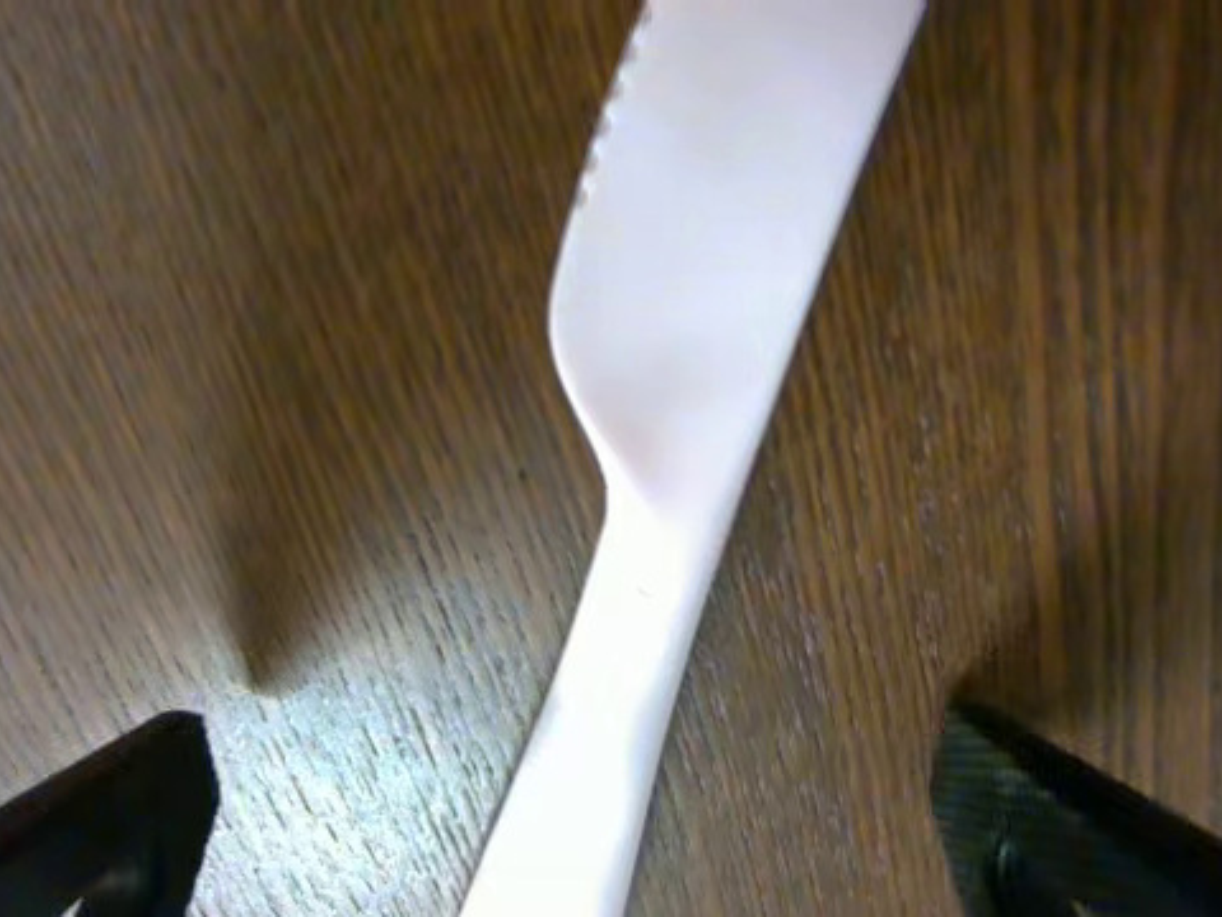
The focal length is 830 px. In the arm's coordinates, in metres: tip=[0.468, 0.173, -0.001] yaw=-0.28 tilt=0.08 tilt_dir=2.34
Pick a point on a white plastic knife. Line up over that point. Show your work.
White plastic knife: at (757, 77)
Spot straight below the gripper: (573, 728)
Offset right in the picture: about 0.015 m
Offset up in the picture: about 0.071 m
Picture right, in the arm's axes = (cos(yaw), sin(yaw)) = (cos(-0.28), sin(-0.28)) = (0.961, -0.276)
Picture up, in the arm's axes = (-sin(yaw), cos(yaw)) = (0.276, 0.961)
Move = offset right * picture right + offset up * picture up = 0.015 * (0.961, -0.276) + 0.071 * (0.276, 0.961) = (0.034, 0.064) m
Goal = tip + move = (0.468, 0.173) + (0.034, 0.064) = (0.502, 0.237) m
Length of the move = sqrt(0.034^2 + 0.064^2) = 0.072 m
Lined up already (within 0.02 m)? 0.072 >= 0.02, so no
